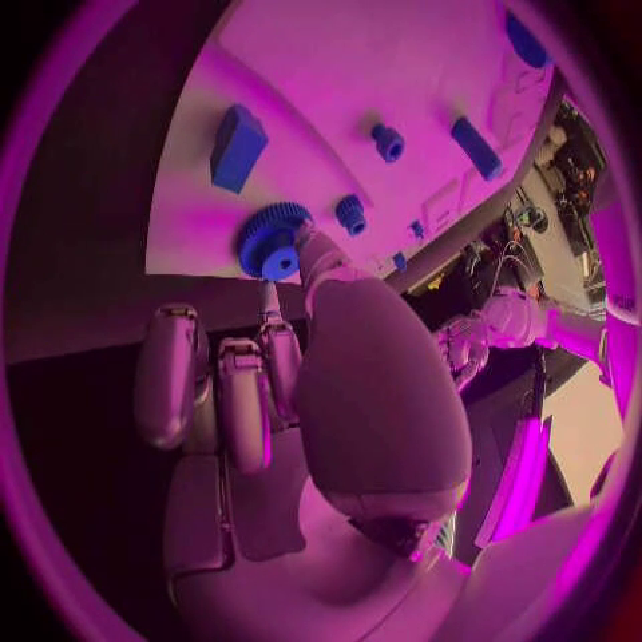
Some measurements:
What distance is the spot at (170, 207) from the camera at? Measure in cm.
roughly 6.8 centimeters
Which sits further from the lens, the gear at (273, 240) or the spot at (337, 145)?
the gear at (273, 240)
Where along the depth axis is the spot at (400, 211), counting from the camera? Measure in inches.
roughly 6.7 inches
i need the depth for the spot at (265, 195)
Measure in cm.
roughly 9.4 centimeters
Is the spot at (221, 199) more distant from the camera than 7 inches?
no
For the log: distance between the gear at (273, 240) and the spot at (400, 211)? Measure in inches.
roughly 5.6 inches
